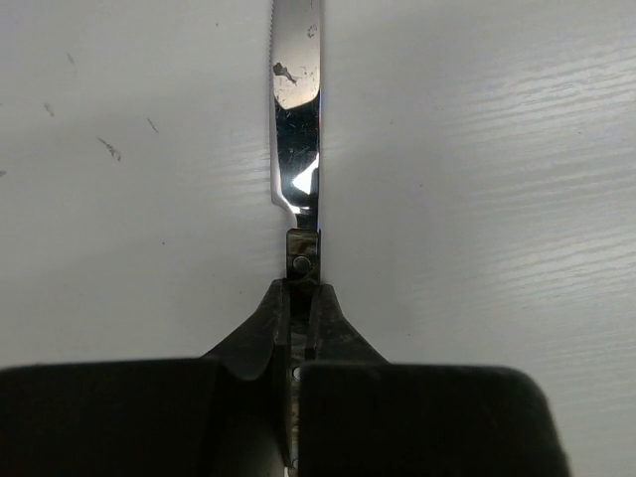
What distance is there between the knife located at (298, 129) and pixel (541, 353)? Around 123 mm
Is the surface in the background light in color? Yes, it is light.
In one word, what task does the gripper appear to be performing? Grasping
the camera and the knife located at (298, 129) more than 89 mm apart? Yes
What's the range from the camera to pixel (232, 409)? Around 48 mm
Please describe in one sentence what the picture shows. A dark two-jawed gripper at the bottom of the view holds a shiny metal knife with a serrated edge over a pale, scuffed surface with a faint grain pattern.
